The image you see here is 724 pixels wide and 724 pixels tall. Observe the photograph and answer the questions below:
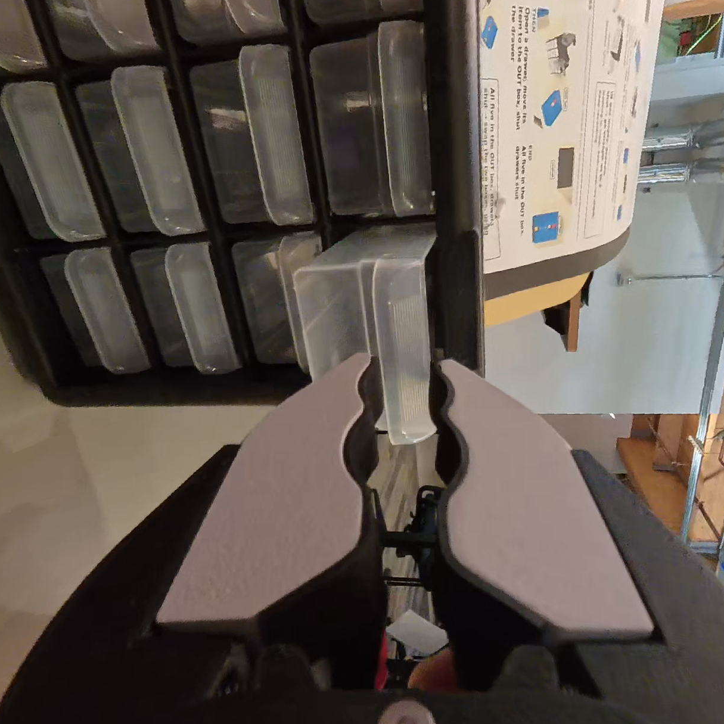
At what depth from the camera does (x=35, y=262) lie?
0.231 m

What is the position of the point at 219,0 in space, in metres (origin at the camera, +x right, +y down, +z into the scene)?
(-0.045, -0.117, 0.175)

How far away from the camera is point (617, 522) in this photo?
0.238 feet

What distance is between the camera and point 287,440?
9.5 cm

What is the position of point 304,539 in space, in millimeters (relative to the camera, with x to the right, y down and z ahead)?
(-9, 28, 73)

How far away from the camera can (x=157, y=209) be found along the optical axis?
0.196 m

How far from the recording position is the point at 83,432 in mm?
274

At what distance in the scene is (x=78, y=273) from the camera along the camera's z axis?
0.712ft

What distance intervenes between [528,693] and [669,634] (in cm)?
2.2

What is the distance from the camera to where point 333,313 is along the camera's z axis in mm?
142

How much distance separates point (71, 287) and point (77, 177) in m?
0.043

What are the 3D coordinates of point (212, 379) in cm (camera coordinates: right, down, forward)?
(-6.5, 1.0, 21.9)

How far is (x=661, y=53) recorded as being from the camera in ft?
11.560

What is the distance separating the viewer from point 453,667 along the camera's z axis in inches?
5.94
